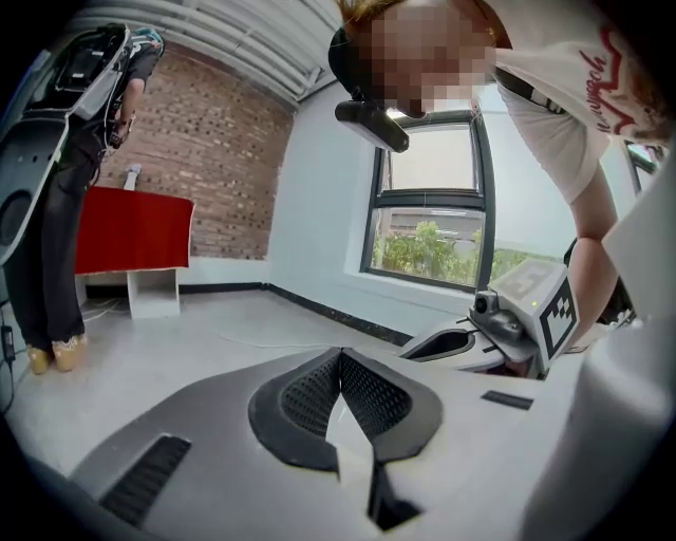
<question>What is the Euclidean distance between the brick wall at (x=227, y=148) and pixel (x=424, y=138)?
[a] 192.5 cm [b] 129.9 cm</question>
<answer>[a] 192.5 cm</answer>
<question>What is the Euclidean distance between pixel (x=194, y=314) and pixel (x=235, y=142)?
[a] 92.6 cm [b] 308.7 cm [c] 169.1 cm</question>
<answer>[c] 169.1 cm</answer>
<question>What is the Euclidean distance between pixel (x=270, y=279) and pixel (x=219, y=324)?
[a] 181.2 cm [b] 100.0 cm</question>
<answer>[b] 100.0 cm</answer>
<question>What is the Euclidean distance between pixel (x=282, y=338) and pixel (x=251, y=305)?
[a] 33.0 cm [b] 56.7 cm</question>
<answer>[b] 56.7 cm</answer>
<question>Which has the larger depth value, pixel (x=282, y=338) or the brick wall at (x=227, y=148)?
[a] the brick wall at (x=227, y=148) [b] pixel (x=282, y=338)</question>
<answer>[a] the brick wall at (x=227, y=148)</answer>
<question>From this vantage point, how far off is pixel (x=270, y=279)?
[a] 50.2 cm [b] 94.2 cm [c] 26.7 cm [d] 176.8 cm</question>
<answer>[d] 176.8 cm</answer>
